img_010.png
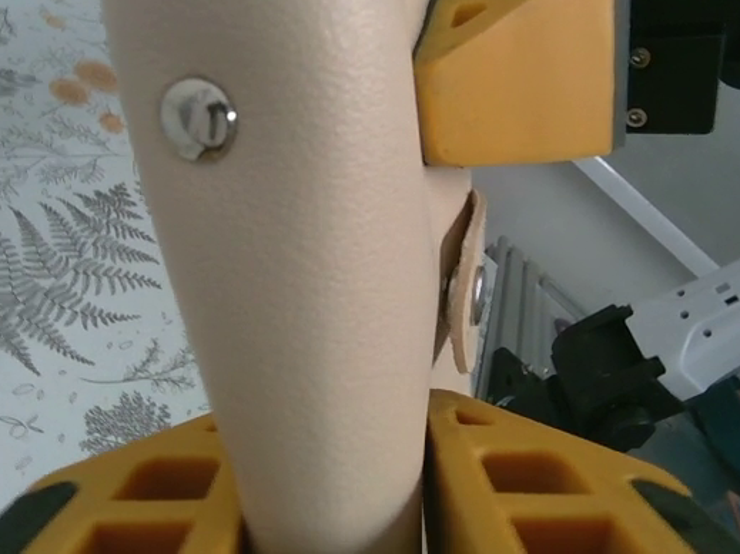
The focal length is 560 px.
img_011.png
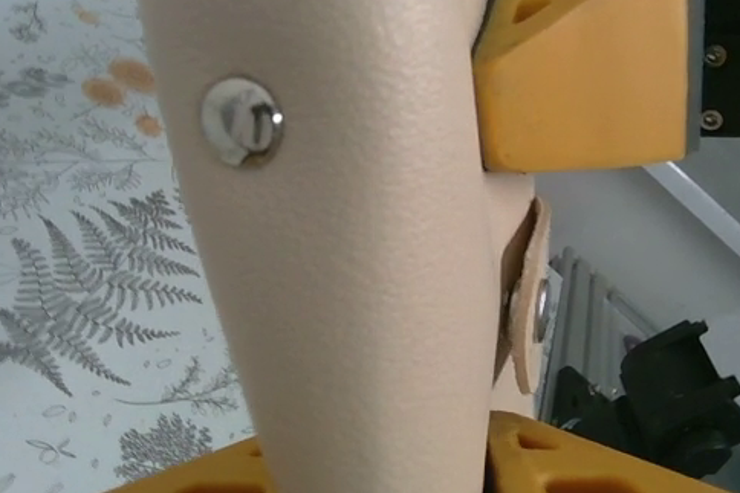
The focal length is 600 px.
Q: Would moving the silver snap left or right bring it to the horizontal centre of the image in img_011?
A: right
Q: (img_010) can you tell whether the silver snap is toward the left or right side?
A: left
